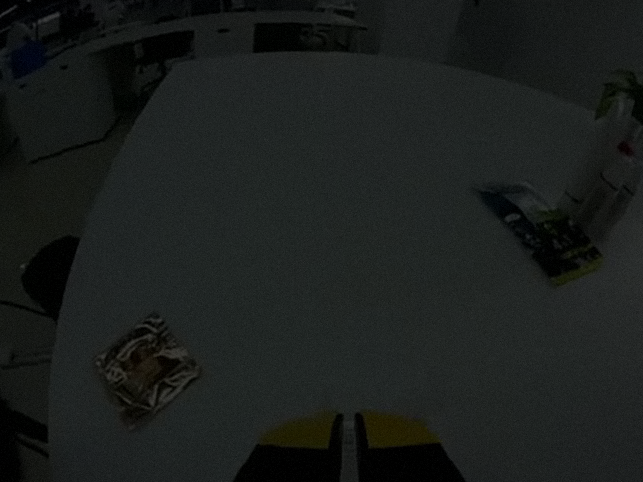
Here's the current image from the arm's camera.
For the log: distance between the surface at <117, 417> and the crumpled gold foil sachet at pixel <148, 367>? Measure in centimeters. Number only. 4.0
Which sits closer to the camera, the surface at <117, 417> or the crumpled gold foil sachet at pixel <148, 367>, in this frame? surface at <117, 417>
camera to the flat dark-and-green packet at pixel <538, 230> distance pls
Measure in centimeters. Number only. 29.1
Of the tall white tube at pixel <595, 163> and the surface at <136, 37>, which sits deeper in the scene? surface at <136, 37>
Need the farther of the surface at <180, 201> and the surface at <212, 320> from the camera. surface at <180, 201>
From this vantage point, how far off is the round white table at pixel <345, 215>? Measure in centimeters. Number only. 28.8
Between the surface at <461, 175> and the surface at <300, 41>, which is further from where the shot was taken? surface at <300, 41>
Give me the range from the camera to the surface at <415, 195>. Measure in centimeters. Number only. 32.0
